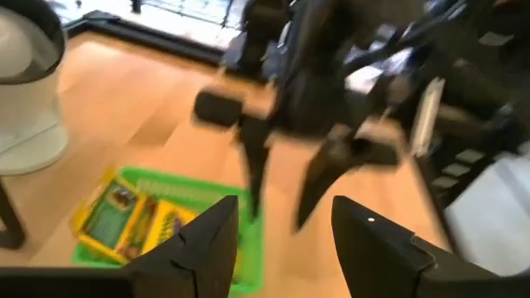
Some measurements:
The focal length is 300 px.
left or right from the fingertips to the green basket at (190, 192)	left
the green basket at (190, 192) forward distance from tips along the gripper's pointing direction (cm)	19.2
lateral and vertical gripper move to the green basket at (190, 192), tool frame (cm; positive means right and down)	(-8.1, 9.0)
